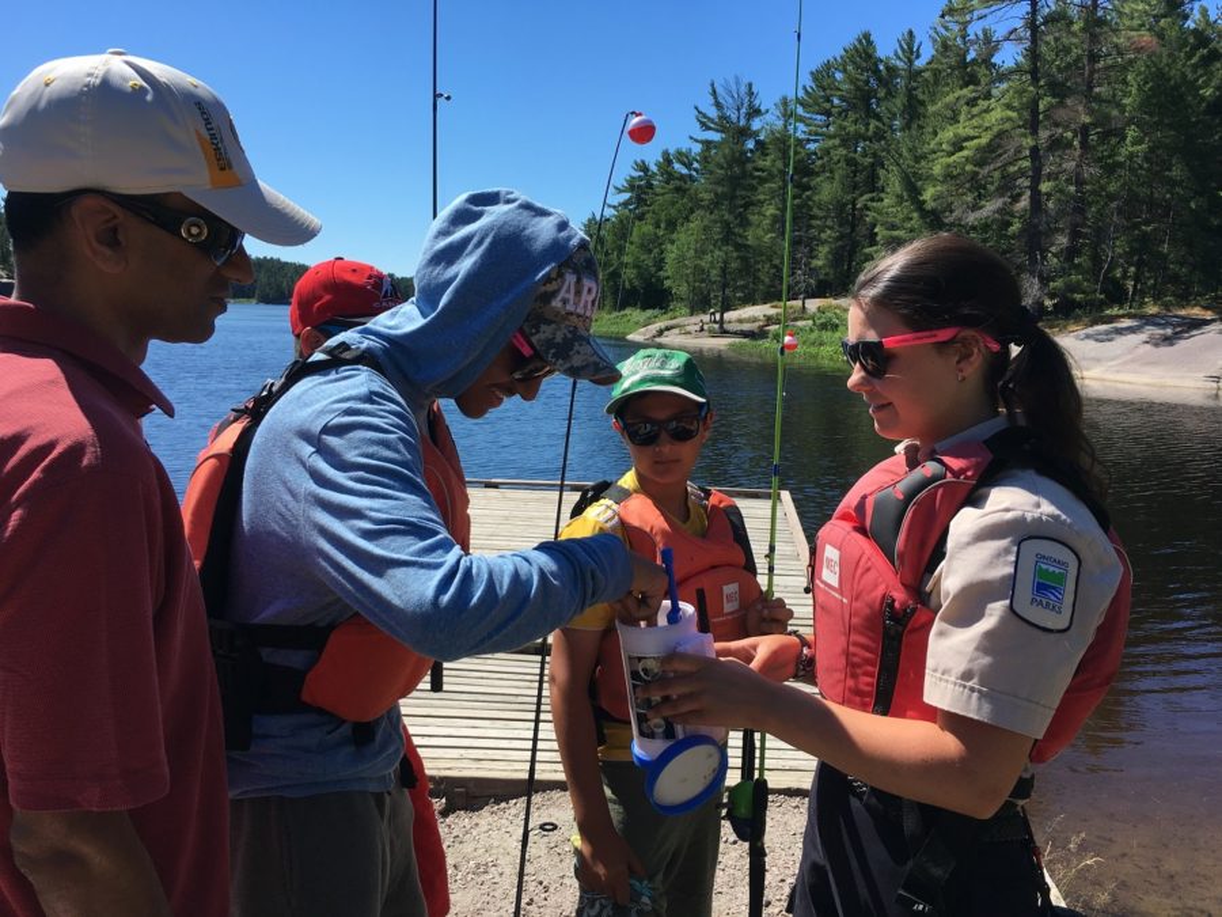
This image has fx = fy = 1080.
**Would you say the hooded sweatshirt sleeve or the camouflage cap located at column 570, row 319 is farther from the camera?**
the camouflage cap

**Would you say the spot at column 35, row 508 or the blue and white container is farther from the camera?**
the blue and white container

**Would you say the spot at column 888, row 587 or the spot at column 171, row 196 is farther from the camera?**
the spot at column 888, row 587

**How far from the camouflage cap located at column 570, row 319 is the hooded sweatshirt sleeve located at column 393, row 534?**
1.6 ft

